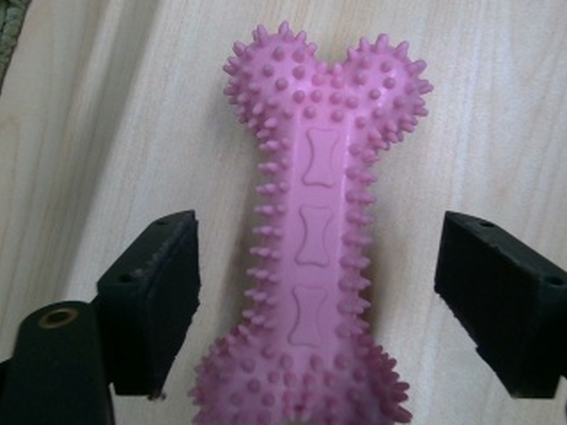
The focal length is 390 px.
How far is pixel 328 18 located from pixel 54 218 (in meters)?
0.12

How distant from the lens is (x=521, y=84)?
132mm

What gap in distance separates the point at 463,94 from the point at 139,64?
11.2 centimetres

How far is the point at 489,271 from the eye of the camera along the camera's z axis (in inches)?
3.07

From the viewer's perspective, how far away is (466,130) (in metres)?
0.13

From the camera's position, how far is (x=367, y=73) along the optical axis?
4.07 inches

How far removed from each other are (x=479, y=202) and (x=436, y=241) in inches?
0.78

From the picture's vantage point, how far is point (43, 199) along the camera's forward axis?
0.13m

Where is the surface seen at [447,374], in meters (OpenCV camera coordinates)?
(0.054, 0.053, 0.125)

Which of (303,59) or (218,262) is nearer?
(303,59)

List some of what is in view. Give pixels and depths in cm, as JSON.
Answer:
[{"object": "bone", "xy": [312, 257], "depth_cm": 9.9}]

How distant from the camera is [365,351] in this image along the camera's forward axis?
10.0 centimetres

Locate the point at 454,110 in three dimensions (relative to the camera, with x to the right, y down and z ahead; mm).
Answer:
(59, -35, 131)

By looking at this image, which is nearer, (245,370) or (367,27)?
(245,370)

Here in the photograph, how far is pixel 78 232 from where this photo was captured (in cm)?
12.8

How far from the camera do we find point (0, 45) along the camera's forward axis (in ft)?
0.41

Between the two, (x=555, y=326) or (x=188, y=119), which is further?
(x=188, y=119)

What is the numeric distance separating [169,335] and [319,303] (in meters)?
0.04
